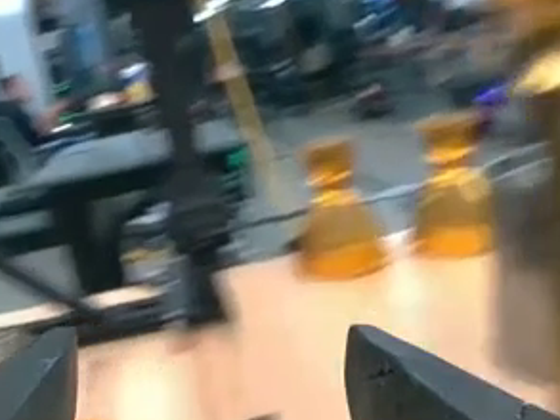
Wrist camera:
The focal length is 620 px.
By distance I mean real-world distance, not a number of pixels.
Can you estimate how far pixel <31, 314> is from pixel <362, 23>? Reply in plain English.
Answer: The real-world distance between pixel <362, 23> and pixel <31, 314> is approximately 220.9 inches.
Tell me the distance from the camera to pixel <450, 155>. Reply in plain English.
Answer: Pixel <450, 155> is at a depth of 18.4 inches.
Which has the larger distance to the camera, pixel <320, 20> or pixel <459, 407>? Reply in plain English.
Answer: Between pixel <320, 20> and pixel <459, 407>, the object deeper in the scene is pixel <320, 20>.
